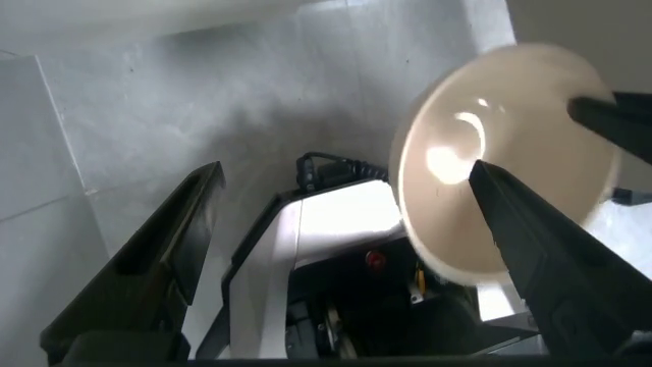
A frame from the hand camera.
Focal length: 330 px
Is the surface at (266,47) at a shallower depth than the surface at (639,216)? yes
From where this photo was taken, how far away is the surface at (166,63) (inches)? 23.2 inches
What distance separates the surface at (499,309) from the camera (inches)? 19.8 inches
Checking: how far is the surface at (222,122) from my camera right now (inches)? 24.7 inches
